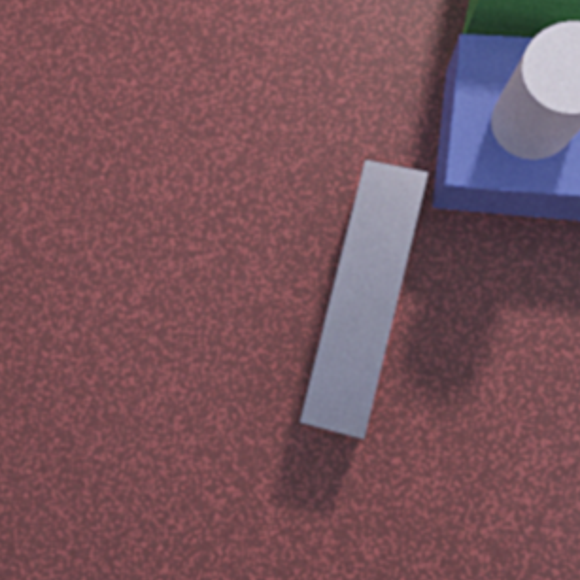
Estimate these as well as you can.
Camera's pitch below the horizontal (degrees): 79 deg
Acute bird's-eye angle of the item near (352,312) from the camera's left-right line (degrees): 76 deg
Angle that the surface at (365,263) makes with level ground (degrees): 0 deg
